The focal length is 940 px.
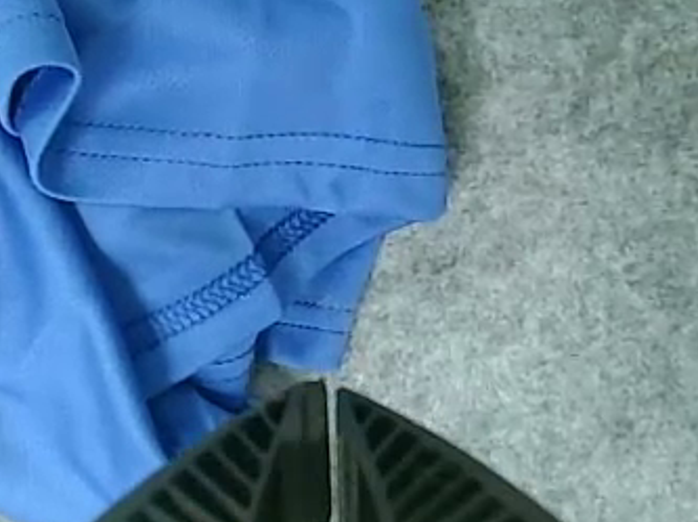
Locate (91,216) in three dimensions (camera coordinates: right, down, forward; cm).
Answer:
(-5.7, -1.0, 21.1)

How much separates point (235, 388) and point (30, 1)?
104 mm

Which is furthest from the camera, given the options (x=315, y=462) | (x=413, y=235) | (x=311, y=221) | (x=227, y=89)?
(x=413, y=235)

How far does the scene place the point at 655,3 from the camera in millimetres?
233

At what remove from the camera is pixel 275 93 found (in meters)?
0.202

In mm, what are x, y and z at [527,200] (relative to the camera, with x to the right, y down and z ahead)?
(46, -16, 244)

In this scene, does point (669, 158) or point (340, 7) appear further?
point (669, 158)

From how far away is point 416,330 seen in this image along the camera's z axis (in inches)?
9.96

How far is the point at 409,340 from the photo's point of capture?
254 mm

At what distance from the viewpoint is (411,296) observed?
0.826 feet

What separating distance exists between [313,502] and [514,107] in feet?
0.476

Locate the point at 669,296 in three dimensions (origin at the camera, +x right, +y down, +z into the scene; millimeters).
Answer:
(83, 9, 243)

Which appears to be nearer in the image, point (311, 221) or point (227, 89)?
point (227, 89)

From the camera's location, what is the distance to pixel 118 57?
198mm

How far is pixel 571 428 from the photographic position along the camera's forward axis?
25.2 centimetres

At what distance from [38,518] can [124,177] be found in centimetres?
9.2

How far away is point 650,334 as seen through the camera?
0.245 m

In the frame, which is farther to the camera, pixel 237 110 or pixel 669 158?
pixel 669 158

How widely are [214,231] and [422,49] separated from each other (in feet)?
0.204

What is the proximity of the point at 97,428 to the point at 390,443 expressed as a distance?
4.78 inches

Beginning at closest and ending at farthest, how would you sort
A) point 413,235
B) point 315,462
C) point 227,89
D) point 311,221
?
point 315,462 < point 227,89 < point 311,221 < point 413,235

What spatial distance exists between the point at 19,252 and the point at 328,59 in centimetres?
8.0

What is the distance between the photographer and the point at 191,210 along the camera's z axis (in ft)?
0.698
